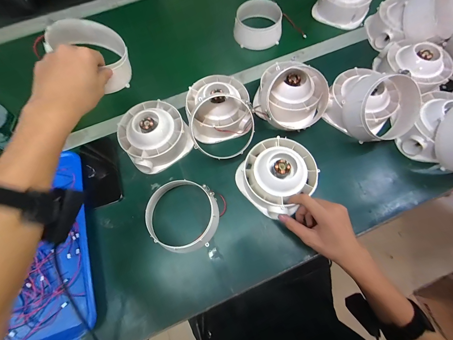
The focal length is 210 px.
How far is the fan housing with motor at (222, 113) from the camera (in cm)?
44.5
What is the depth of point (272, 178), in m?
0.35
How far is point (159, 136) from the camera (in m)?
0.40
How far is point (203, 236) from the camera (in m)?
0.35
